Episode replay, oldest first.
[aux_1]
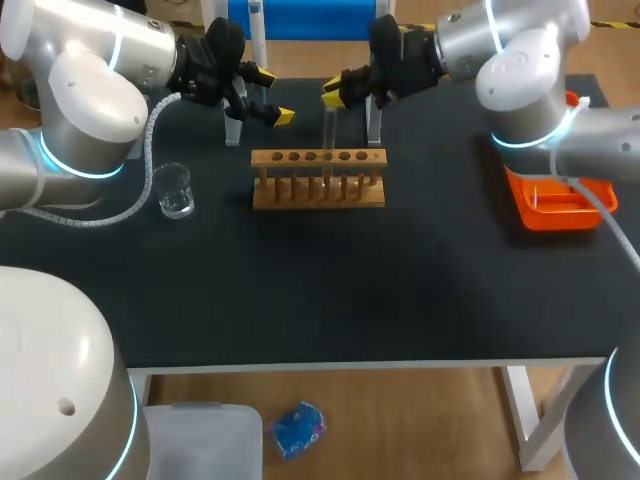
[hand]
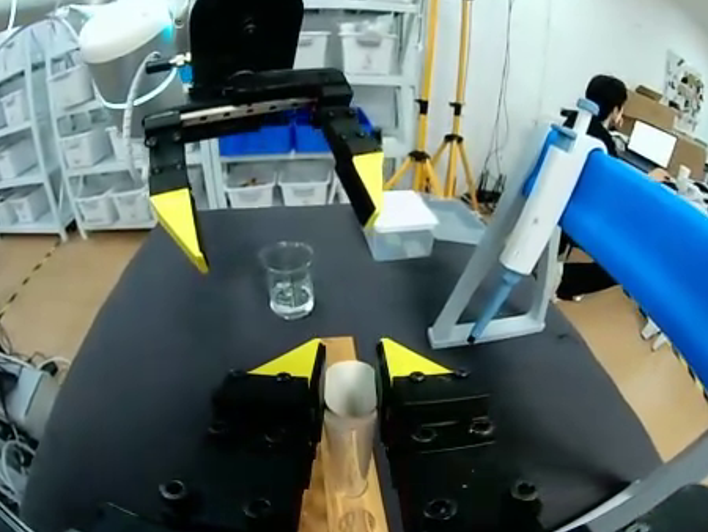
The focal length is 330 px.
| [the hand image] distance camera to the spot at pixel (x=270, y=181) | 2.06 m |
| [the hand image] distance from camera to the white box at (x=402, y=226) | 0.51 m |
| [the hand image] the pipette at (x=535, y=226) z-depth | 0.22 m |
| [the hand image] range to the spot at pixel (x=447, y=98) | 2.09 m |
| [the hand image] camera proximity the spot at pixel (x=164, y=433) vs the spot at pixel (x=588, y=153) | the spot at pixel (x=588, y=153) |
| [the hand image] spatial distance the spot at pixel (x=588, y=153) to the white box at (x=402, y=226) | 0.33 m |
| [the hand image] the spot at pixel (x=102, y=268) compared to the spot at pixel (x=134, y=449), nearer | the spot at pixel (x=134, y=449) |
